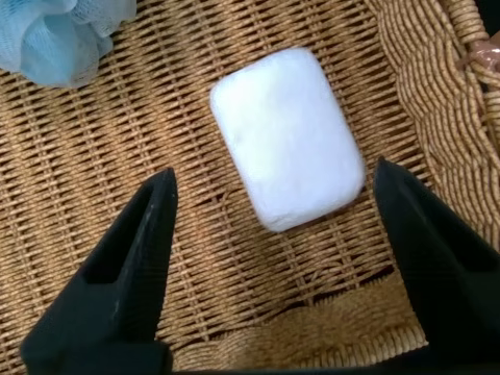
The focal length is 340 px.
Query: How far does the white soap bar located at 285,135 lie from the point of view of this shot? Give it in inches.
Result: 6.2 in
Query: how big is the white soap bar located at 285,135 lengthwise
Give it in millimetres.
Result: 80 mm
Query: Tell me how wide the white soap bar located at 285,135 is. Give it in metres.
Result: 0.056 m
